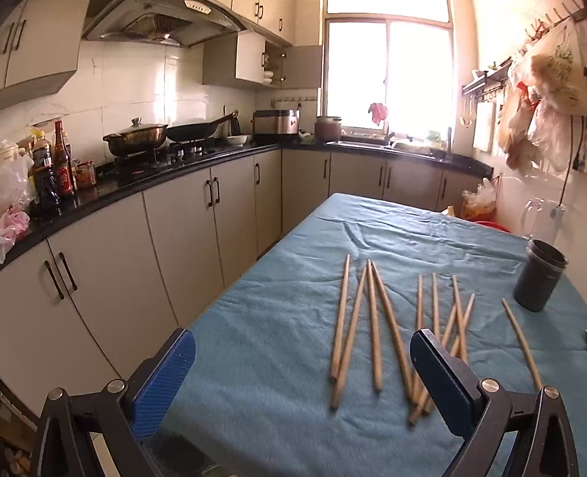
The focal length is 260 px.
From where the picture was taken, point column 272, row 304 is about 30.6cm away.
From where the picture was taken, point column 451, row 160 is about 150.2cm away.
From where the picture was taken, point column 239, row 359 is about 22.8cm away.
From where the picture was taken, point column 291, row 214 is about 192.7cm away.
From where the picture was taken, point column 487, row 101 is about 117.3cm away.
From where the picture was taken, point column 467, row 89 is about 132.8cm away.
